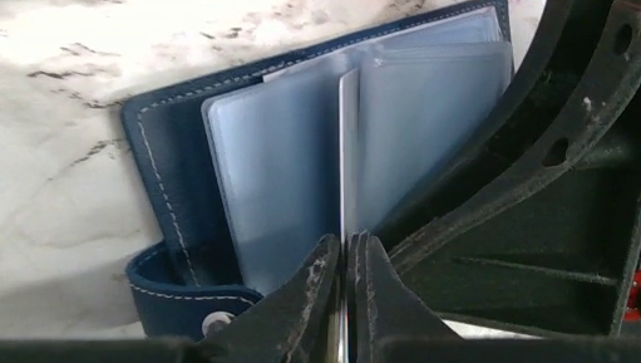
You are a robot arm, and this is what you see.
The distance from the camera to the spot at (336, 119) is 7.1 in.
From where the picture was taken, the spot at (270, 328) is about 3.3 in away.
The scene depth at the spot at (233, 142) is 6.2 in.
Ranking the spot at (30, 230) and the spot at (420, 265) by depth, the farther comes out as the spot at (420, 265).
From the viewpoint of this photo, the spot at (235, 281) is 6.8 in away.
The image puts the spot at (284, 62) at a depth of 6.8 in.
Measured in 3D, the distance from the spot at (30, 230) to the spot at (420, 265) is 4.2 in.
